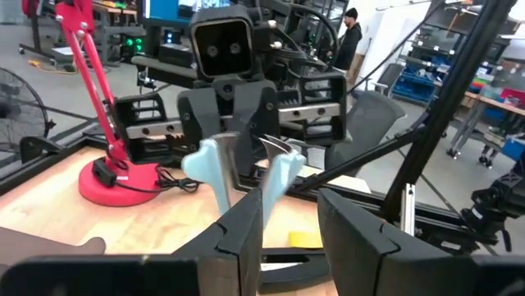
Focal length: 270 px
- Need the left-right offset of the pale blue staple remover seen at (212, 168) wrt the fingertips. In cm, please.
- left by 3.7 cm
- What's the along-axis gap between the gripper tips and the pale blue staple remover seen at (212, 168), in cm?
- 2.8 cm
